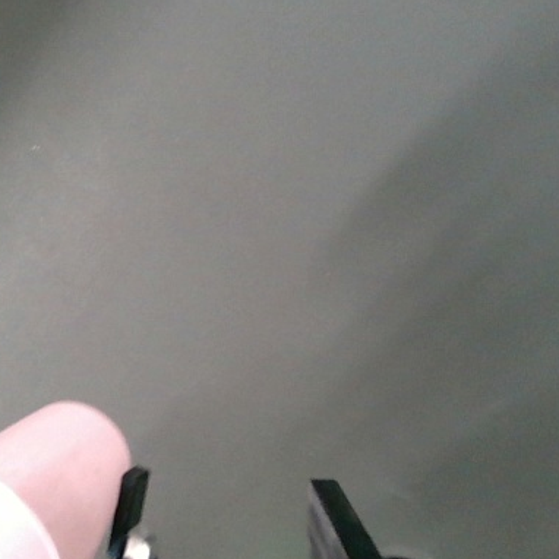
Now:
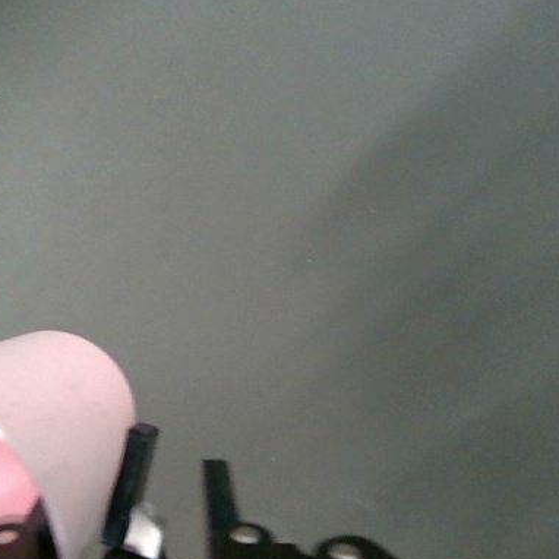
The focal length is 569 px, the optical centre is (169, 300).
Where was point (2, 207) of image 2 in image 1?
[53, 243]
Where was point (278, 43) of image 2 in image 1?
[283, 82]
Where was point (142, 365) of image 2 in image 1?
[184, 373]
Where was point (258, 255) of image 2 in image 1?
[280, 271]
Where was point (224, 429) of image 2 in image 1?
[262, 428]
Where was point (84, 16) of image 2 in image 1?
[110, 76]
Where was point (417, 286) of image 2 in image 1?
[433, 291]
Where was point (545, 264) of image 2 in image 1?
[557, 264]
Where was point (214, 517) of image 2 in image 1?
on the gripper
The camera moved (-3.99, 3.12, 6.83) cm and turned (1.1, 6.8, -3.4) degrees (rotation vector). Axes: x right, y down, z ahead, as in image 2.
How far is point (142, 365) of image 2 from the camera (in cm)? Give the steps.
In image 1: (184, 373)
Lens distortion: small
Without the rotation = (184, 373) rotated by (-1.1, -6.8, 3.4) degrees = (112, 383)
Shift in x = 112 - 142 = -30 px
Pixels from centre = 112 - 169 = -57 px
Depth = (focal length * move right - pixels from centre * move ahead) / shift = (569 * (-3.99) - (-57) * 6.83) / (-30) = (-2270.31 - (-389.31)) / (-30) = -1881 / (-30) = 62.7 cm
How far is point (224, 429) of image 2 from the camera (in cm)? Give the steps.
In image 1: (262, 428)
Lens distortion: small
Without the rotation = (262, 428) rotated by (-1.1, -6.8, 3.4) degrees = (186, 441)
Shift in x = 186 - 224 = -38 px
Pixels from centre = 186 - 169 = 17 px
Depth = (focal length * move right - pixels from centre * move ahead) / shift = (569 * (-3.99) - 17 * 6.83) / (-38) = (-2270.31 - 116.11) / (-38) = -2386.42 / (-38) = 62.8 cm
